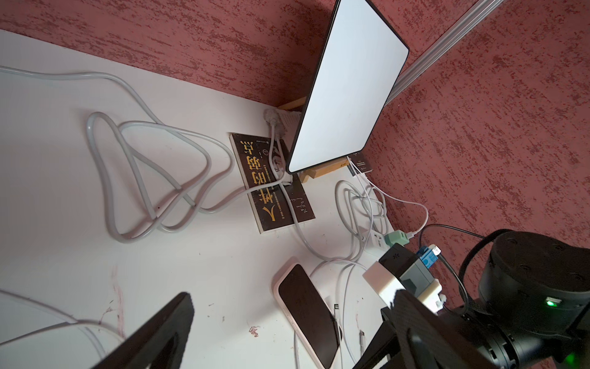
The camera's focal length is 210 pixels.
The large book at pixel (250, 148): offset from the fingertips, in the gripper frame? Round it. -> In the gripper's own frame, the offset from the fingertips to the large book at pixel (250, 148) is 9 centimetres to the left, 5 centimetres down and 37 centimetres forward.
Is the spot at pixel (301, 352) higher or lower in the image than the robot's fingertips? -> In the image, the spot at pixel (301, 352) appears lower than the robot's fingertips.
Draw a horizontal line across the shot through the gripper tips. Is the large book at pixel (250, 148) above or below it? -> The large book at pixel (250, 148) appears above the gripper tips in the shot.
